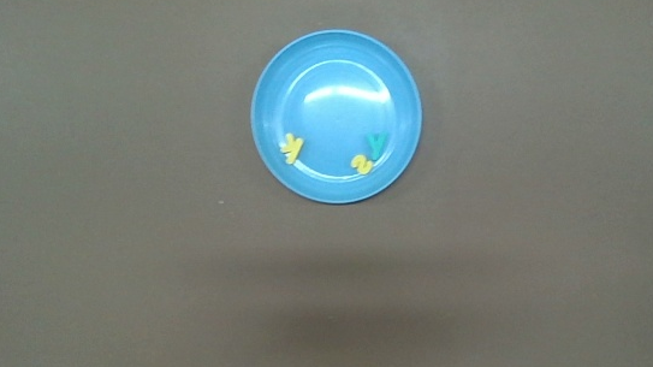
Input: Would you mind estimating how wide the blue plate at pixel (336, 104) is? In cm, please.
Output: 19.7
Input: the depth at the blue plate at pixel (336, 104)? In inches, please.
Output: 21.7
